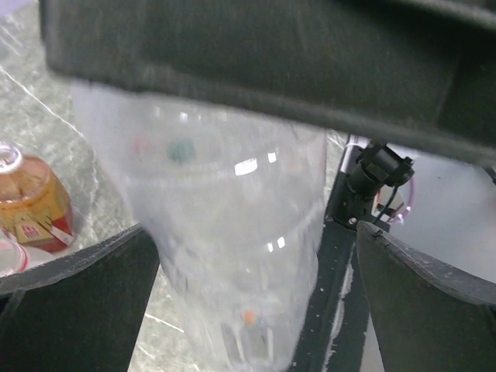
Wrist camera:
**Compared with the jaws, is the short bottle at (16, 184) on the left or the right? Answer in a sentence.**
In the photo, the short bottle at (16, 184) is found to the left of the gripper.

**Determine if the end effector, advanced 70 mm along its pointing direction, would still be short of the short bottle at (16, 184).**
yes

